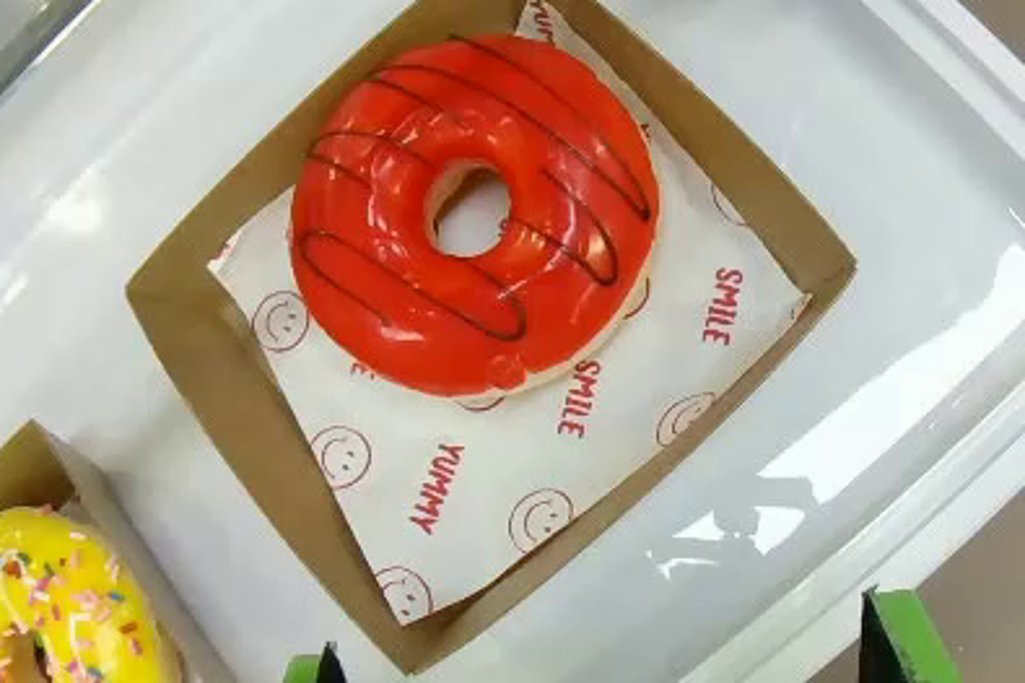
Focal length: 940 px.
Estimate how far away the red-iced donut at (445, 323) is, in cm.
22.9
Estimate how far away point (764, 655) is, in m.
0.208
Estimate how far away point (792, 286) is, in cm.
23.9
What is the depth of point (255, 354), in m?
0.257
